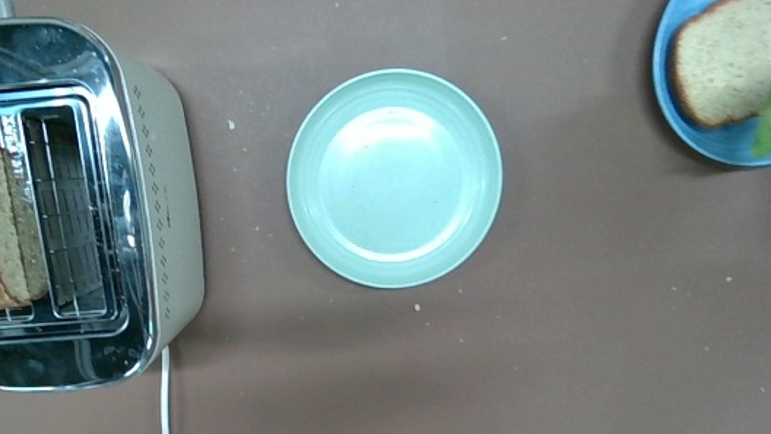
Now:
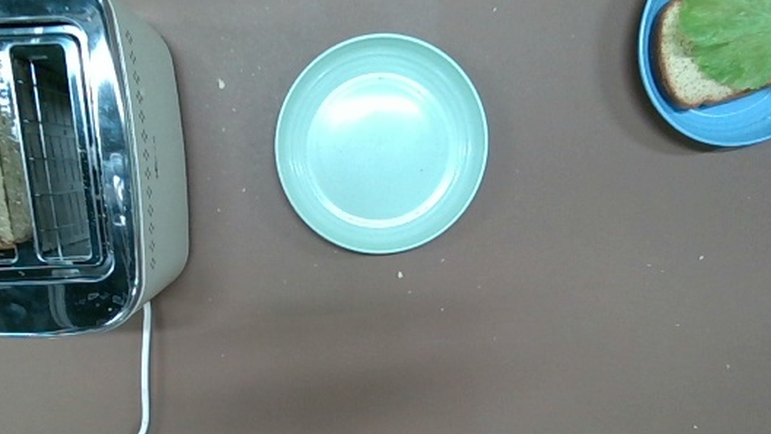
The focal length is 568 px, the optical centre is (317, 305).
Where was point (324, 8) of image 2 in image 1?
[332, 45]
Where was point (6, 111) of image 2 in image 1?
[19, 173]
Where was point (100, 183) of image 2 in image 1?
[112, 238]
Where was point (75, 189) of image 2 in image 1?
[89, 239]
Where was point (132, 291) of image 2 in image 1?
[147, 343]
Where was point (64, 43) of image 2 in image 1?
[74, 104]
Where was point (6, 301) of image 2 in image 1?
[24, 358]
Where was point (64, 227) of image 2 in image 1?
[80, 278]
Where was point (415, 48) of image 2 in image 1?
[424, 82]
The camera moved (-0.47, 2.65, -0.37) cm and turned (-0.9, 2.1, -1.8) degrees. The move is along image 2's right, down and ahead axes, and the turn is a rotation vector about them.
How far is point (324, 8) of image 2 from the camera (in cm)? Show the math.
Match in image 1: (332, 45)
Lens distortion: small
Without the rotation = (332, 45) rotated by (0.9, -2.1, 1.8) degrees = (320, 35)
Shift in y = 35 - 8 = 27 px
Pixels from centre = 35 - 305 = -270 px
Depth = (focal length * move down - pixels from centre * move ahead) / shift = (568 * 2.65 - (-270) * (-0.37)) / 27 = (1505.2 - 99.9) / 27 = 1405.3 / 27 = 52.0 cm
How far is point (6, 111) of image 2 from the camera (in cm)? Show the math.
Match in image 1: (19, 173)
Lens distortion: small
Without the rotation = (19, 173) rotated by (0.9, -2.1, 1.8) degrees = (-5, 151)
Shift in y = 151 - 111 = 40 px
Pixels from centre = 151 - 305 = -154 px
Depth = (focal length * move down - pixels from centre * move ahead) / shift = (568 * 2.65 - (-154) * (-0.37)) / 40 = (1505.2 - 56.98) / 40 = 1448.22 / 40 = 36.2 cm
